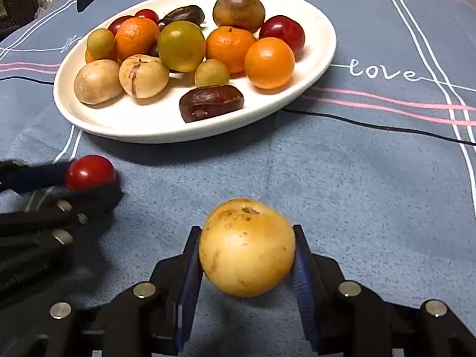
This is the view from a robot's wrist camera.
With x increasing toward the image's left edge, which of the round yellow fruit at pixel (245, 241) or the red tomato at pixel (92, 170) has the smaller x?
The round yellow fruit

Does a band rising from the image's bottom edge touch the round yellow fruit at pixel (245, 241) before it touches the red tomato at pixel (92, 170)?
Yes

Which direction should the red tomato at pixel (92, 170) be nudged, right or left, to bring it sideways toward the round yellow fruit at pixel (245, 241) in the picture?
Right

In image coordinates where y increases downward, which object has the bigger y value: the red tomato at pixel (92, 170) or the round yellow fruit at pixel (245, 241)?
The round yellow fruit

